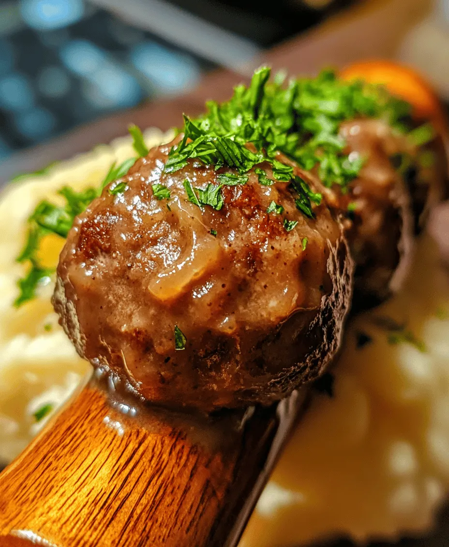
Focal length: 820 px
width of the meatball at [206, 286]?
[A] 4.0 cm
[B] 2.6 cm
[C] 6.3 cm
[A]

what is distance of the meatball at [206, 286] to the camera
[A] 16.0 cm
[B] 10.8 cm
[B]

